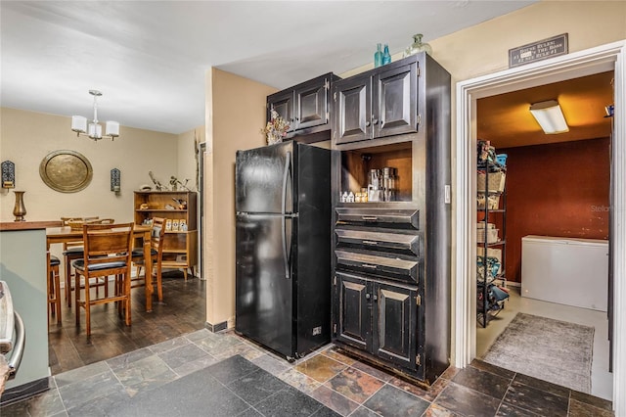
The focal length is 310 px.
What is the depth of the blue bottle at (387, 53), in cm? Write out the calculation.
Endpoints: (386, 44), (386, 64)
True size ~ 15.9 cm
Size in pixels = 64 - 44 = 20 px
Distance from the camera = focal length * true size / size in pixels = 310 * 15.9 / 20 = 246.4 cm
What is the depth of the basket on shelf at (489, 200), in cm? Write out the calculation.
Endpoints: (476, 201), (499, 201)
True size ~ 26.2 cm
Size in pixels = 499 - 476 = 23 px
Distance from the camera = focal length * true size / size in pixels = 310 * 26.2 / 23 = 353.1 cm
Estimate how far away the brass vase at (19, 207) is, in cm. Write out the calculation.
Endpoints: (19, 190), (19, 221)
True size ~ 24.0 cm
Size in pixels = 221 - 190 = 31 px
Distance from the camera = focal length * true size / size in pixels = 310 * 24.0 / 31 = 240.0 cm
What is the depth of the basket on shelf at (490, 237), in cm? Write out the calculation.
Endpoints: (477, 239), (499, 238)
True size ~ 25.0 cm
Size in pixels = sqrt((499 - 477)**2 + (239 - 238)**2) = 22 px
Distance from the camera = focal length * true size / size in pixels = 310 * 25.0 / 22 = 352.3 cm
